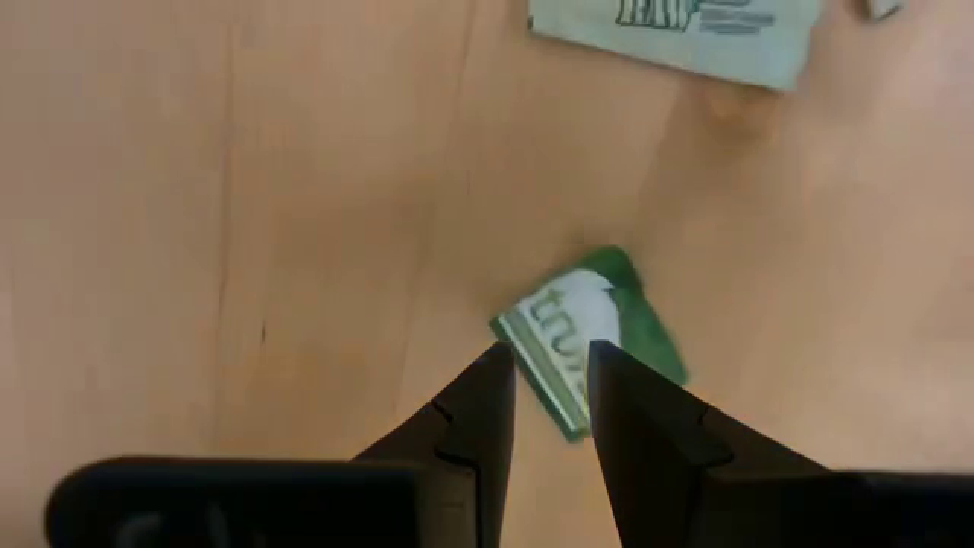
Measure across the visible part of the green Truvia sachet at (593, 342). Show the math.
Real span ≈ 3.7 cm
Opposite edges: (528, 380), (652, 309)
Span in pixels = sqrt((652 - 528)^2 + (380 - 309)^2) = 143 px
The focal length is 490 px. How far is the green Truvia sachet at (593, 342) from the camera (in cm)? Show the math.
Distance from the camera = focal length * real span / span in pixels = 490 * 3.7 / 143 = 12.7 cm
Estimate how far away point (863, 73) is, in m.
0.112
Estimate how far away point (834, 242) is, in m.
0.126
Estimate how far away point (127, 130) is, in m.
0.106
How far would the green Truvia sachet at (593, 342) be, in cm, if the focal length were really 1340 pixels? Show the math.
Distance from the camera = focal length * real span / span in pixels = 1340 * 3.7 / 143 = 34.7 cm
